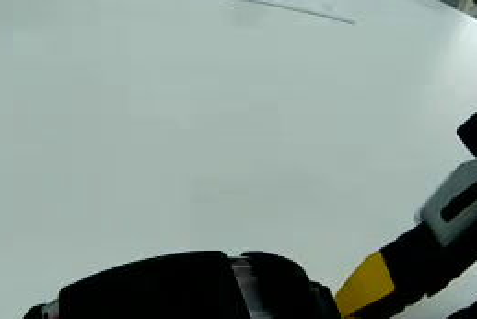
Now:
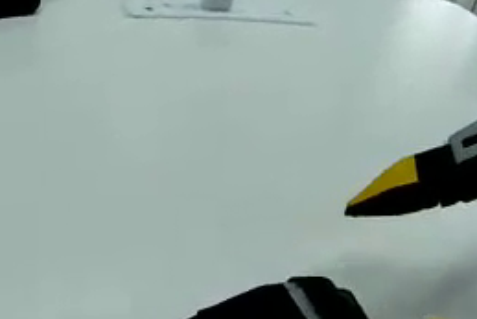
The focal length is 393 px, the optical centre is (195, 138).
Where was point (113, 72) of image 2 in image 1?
[127, 35]
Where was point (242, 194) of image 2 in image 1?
[239, 172]
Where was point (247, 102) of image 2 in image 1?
[266, 82]
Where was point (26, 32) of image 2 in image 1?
out of view
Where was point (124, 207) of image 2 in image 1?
[102, 165]
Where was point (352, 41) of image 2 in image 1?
[391, 45]
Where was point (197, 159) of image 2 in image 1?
[197, 129]
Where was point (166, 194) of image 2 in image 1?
[153, 159]
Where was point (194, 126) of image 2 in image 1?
[201, 96]
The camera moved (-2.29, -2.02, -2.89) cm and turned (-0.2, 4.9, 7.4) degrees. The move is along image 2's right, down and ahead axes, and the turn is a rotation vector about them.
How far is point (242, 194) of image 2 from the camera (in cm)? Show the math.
In image 1: (239, 172)
Lens distortion: small
Corrected for the turn = (239, 172) rotated by (0.2, -4.9, -7.4) degrees = (209, 167)
Disparity in x = 209 - 242 = -33 px
Pixels from centre = 209 - 195 = 14 px
Depth = (focal length · move right - pixels from centre · move ahead) / disparity = (393 · (-2.29) - 14 · (-2.89)) / (-33) = (-899.97 - (-40.46)) / (-33) = -859.51 / (-33) = 26.0 cm
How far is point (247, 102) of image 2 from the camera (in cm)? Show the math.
In image 1: (266, 82)
Lens distortion: small
Corrected for the turn = (266, 82) rotated by (0.2, -4.9, -7.4) degrees = (224, 75)
Disparity in y = 75 - 102 = -27 px
Pixels from centre = 75 - 138 = -63 px
Depth = (focal length · move down - pixels from centre · move ahead) / disparity = (393 · (-2.02) - (-63) · (-2.89)) / (-27) = (-793.86 - 182.07) / (-27) = -975.93 / (-27) = 36.1 cm
